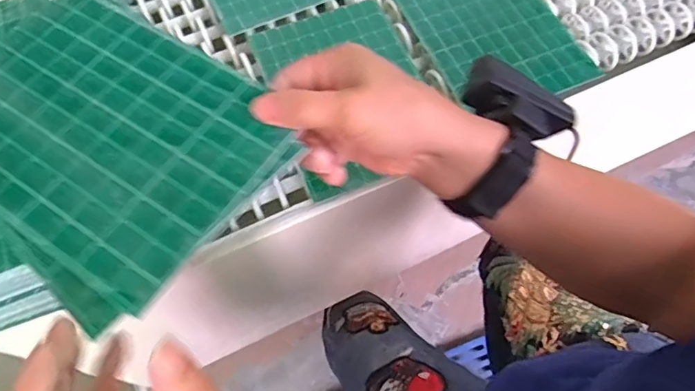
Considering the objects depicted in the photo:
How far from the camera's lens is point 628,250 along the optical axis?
32.6 centimetres

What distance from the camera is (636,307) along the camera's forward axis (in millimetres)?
351

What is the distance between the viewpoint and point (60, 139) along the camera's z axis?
286 mm

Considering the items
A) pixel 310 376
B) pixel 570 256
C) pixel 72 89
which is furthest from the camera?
pixel 310 376

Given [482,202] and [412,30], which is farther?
[412,30]

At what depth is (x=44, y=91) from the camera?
0.301m

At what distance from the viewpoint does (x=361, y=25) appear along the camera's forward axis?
20.13 inches

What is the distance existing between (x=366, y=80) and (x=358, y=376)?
0.481 metres

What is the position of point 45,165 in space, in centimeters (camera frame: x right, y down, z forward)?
(-16.5, -1.7, 27.9)

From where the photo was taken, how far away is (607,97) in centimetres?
81.9

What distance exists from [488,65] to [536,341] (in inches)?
16.39

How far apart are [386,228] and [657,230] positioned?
0.403 metres

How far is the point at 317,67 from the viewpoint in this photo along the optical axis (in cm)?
28.9

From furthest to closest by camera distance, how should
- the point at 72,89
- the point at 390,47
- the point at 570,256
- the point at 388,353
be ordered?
the point at 388,353 → the point at 390,47 → the point at 570,256 → the point at 72,89

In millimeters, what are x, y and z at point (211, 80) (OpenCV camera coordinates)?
(-81, -69, 299)

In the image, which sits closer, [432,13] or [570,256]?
[570,256]

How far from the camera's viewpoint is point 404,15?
520 millimetres

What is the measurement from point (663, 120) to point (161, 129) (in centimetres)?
84.6

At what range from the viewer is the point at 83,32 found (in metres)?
0.322

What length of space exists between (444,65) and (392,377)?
374 millimetres

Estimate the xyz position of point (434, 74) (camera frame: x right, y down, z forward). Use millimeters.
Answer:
(85, -120, 487)

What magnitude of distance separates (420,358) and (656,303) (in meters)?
0.343

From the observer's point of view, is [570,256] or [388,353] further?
[388,353]
